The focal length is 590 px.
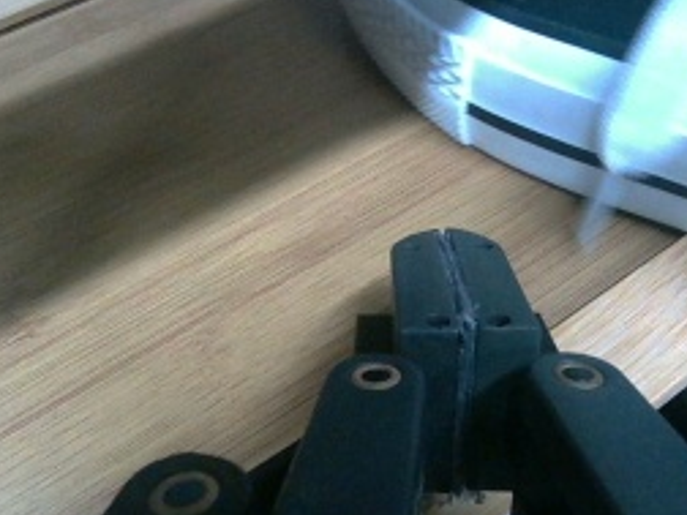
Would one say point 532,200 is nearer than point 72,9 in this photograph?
Yes

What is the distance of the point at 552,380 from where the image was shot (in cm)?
6.7

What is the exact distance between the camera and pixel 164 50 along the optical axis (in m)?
0.182

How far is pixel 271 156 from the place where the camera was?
0.147 m

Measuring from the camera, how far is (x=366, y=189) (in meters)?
0.135

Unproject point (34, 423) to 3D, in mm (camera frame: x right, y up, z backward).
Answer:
(-58, -31, -115)

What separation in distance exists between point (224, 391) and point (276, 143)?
6.6 centimetres

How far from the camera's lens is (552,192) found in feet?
0.410

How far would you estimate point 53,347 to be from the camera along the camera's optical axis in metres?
0.125

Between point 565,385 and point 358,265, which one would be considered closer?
point 565,385

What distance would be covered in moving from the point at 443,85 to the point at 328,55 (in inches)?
2.04

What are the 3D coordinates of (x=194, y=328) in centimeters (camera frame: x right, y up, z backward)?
(-2.9, -1.4, -12.1)

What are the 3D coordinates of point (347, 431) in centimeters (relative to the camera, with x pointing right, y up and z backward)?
(0.1, -1.8, -6.1)

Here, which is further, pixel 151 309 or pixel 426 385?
pixel 151 309

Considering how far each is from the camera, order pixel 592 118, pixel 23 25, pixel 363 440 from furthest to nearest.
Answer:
pixel 23 25
pixel 592 118
pixel 363 440

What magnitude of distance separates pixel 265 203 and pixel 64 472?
6.7cm

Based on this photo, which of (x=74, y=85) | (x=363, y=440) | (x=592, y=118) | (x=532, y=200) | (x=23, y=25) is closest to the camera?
(x=363, y=440)

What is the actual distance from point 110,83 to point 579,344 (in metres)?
0.148

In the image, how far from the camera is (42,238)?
144 mm

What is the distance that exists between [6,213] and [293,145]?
72 millimetres

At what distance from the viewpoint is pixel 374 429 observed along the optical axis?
61mm

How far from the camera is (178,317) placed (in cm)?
12.3
